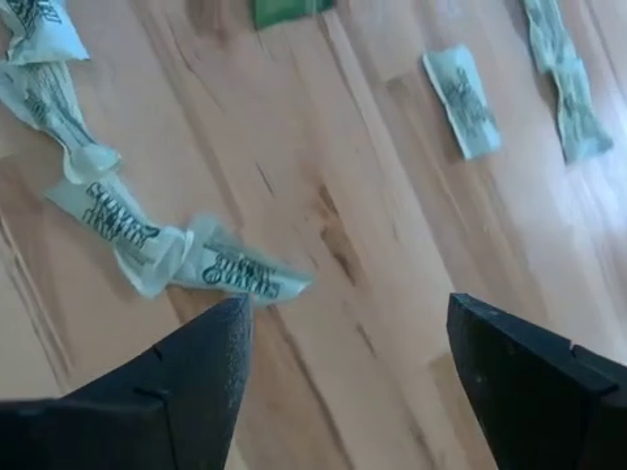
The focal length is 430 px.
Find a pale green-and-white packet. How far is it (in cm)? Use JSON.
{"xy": [585, 139], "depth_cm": 26.2}
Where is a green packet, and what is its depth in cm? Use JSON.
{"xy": [196, 256], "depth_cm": 18.5}
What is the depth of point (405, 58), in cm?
22.8
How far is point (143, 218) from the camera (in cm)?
17.8
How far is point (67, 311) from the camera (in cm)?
16.9
